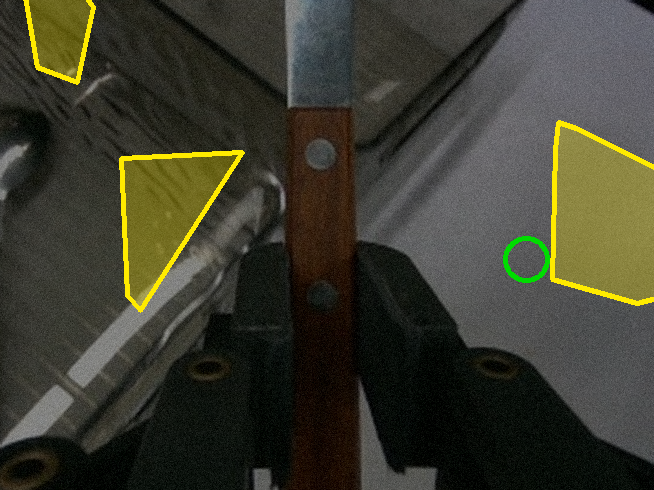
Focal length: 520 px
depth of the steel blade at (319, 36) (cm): 9.1
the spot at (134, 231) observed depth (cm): 21.7
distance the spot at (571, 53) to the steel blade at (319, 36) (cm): 28.6
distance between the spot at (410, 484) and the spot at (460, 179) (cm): 14.6
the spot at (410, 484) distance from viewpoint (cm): 20.4
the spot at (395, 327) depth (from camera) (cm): 7.3
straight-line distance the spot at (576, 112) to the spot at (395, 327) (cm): 27.9
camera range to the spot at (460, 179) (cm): 26.8
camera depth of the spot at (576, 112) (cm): 30.4
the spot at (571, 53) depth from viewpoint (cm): 32.3
